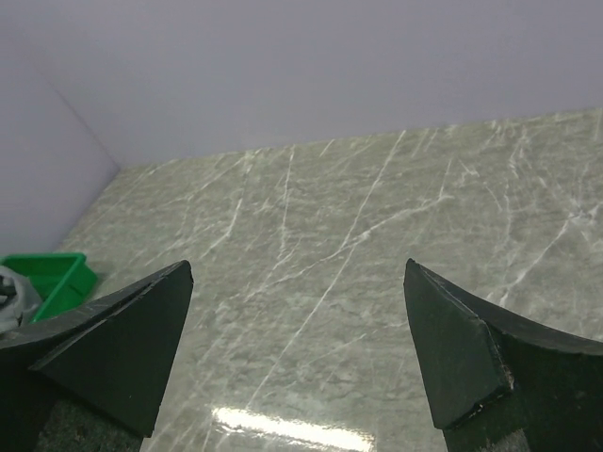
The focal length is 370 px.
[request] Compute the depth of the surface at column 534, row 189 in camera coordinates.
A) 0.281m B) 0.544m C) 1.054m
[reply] B
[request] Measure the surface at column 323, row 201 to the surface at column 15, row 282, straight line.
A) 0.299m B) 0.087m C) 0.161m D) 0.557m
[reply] D
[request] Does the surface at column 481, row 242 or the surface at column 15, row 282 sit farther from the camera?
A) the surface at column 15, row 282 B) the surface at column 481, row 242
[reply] A
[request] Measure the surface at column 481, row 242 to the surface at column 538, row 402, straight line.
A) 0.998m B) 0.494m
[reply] B
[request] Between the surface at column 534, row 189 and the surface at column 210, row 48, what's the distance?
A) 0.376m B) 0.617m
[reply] B
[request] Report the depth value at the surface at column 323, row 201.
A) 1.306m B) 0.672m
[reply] B
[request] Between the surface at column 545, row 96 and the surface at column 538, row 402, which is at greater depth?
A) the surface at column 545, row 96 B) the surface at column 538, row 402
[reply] A
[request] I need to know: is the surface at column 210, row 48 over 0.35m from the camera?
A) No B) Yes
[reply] B
